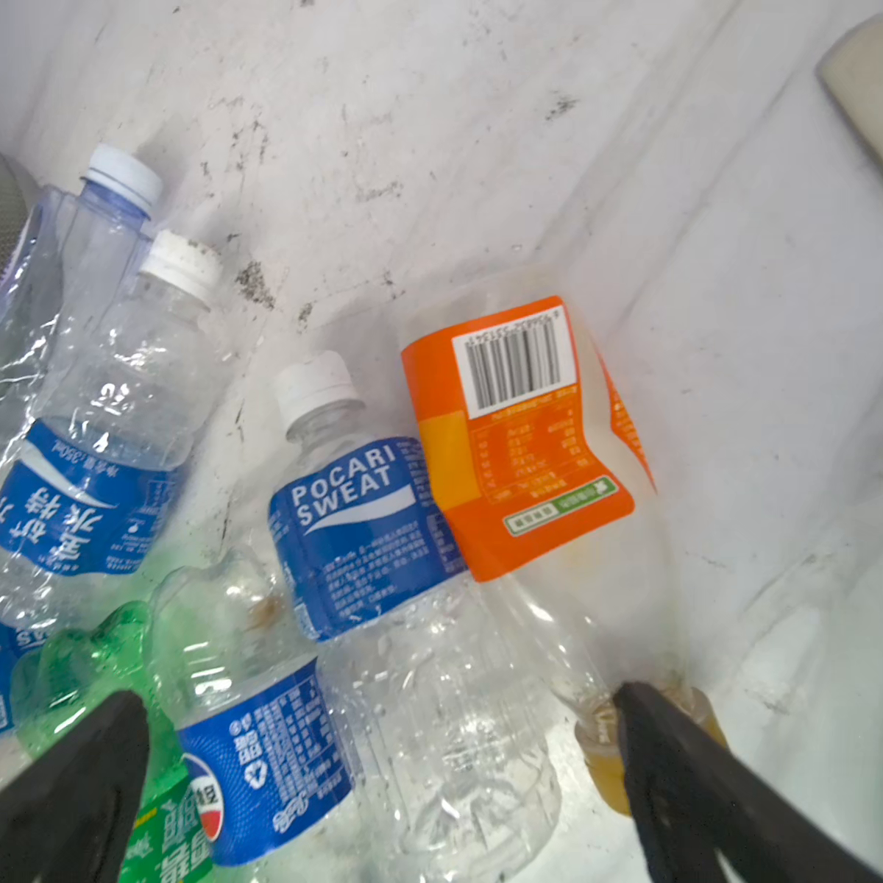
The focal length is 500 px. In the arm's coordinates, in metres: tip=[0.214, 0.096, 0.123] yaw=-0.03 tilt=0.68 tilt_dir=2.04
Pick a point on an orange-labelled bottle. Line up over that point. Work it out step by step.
Orange-labelled bottle: at (519, 436)
Where the gripper would land: (439, 630)
Offset right in the image ≈ 0.023 m
Offset up in the image ≈ 0.055 m
Image right, in the arm's axes = (cos(yaw), sin(yaw)) = (cos(-0.03), sin(-0.03)) = (1.000, -0.030)
Image up, in the arm's axes = (-sin(yaw), cos(yaw)) = (0.030, 1.000)
Move = offset right * image right + offset up * image up = 0.023 * (1.000, -0.030) + 0.055 * (0.030, 1.000) = (0.025, 0.054) m
New position = tip + move = (0.214, 0.096) + (0.025, 0.054) = (0.239, 0.150) m
Length of the move = sqrt(0.025^2 + 0.054^2) = 0.060 m
Lined up to begin with (within 0.02 m)? 0.060 >= 0.02, so no
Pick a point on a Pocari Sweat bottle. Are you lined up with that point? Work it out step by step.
Pocari Sweat bottle: at (359, 519)
Where the gripper would land: (439, 630)
Offset right in the image ≈ -0.023 m
Offset up in the image ≈ 0.030 m
Image right, in the arm's axes = (cos(yaw), sin(yaw)) = (cos(-0.03), sin(-0.03)) = (1.000, -0.030)
Image up, in the arm's axes = (-sin(yaw), cos(yaw)) = (0.030, 1.000)
Move = offset right * image right + offset up * image up = -0.023 * (1.000, -0.030) + 0.030 * (0.030, 1.000) = (-0.022, 0.031) m
New position = tip + move = (0.214, 0.096) + (-0.022, 0.031) = (0.192, 0.127) m
Length of the move = sqrt((-0.022)^2 + 0.031^2) = 0.038 m
Lined up (within 0.02 m)? 0.038 >= 0.02, so no
